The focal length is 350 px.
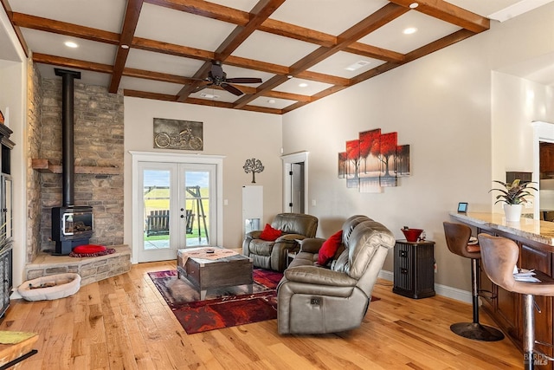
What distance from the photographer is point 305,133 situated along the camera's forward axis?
7.34m

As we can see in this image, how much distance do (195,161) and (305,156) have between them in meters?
2.29

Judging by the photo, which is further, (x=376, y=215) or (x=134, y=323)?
(x=376, y=215)

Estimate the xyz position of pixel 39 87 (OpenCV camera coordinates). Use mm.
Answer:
(-3787, -1559, 5625)

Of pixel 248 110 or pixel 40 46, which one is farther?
pixel 248 110

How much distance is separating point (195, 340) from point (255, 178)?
4.99 m

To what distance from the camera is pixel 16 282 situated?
4473 mm

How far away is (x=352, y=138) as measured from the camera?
5977mm

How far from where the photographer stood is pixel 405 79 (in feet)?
16.4

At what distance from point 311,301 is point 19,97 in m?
4.27

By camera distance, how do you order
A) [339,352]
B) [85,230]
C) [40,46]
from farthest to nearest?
[85,230], [40,46], [339,352]

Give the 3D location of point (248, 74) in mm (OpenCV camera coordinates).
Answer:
(-461, -1803, 5789)

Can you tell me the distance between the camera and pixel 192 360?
111 inches

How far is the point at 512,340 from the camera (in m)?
2.99

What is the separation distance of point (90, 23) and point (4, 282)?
299 centimetres

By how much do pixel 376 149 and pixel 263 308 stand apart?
2936 millimetres

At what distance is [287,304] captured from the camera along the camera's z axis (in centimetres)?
318

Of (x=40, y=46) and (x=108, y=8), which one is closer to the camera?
(x=108, y=8)

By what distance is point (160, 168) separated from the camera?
23.0 feet

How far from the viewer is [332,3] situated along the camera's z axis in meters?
3.59

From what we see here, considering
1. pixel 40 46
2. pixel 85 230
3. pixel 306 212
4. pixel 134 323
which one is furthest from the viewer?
pixel 306 212

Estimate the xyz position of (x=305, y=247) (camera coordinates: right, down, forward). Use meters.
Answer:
(0.42, 0.89, 5.06)

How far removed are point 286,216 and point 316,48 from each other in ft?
10.5
